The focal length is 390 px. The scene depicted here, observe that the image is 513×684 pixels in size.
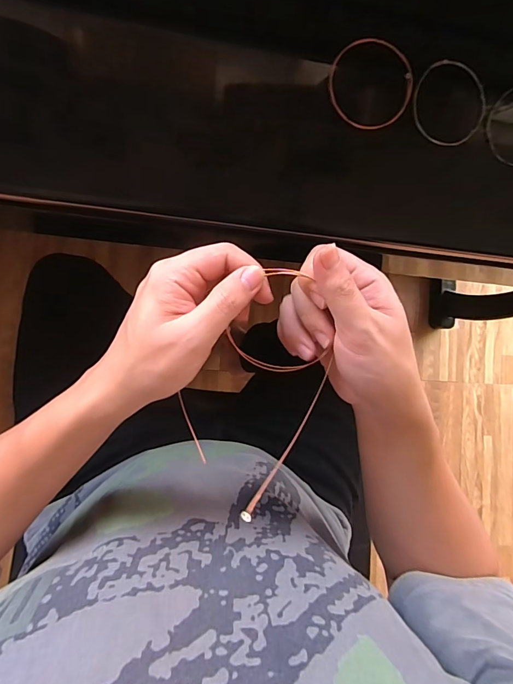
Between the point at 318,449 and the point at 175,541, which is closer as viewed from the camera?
the point at 175,541

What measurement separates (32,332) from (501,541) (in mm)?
1434

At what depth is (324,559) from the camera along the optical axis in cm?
29.1

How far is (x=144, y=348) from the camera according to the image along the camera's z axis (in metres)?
0.216

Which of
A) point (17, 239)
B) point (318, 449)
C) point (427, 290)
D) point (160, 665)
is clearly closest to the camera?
point (160, 665)

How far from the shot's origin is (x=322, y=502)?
484 millimetres

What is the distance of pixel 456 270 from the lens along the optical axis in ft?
4.063

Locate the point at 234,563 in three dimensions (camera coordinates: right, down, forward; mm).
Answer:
(-15, 151, 276)

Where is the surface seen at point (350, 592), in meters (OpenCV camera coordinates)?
(0.059, 0.158, 0.255)

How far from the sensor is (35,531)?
439mm

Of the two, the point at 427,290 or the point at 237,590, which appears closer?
the point at 237,590

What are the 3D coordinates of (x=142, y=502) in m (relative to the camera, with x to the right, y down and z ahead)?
(-0.095, 0.132, 0.330)

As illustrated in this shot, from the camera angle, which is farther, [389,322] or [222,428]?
[222,428]

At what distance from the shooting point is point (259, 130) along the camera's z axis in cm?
129.4

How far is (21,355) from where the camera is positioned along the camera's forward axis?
53.1 centimetres

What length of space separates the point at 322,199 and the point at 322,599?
48.69 inches

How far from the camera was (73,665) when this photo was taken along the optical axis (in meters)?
0.186

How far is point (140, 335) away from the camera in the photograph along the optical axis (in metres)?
0.217

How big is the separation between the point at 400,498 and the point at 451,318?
0.966m

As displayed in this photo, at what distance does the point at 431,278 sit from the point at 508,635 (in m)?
1.056

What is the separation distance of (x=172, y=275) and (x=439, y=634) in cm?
28.6

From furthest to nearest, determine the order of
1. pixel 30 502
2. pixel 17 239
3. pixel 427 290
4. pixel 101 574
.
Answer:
1. pixel 427 290
2. pixel 17 239
3. pixel 30 502
4. pixel 101 574

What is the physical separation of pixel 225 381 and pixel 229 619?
2.855ft
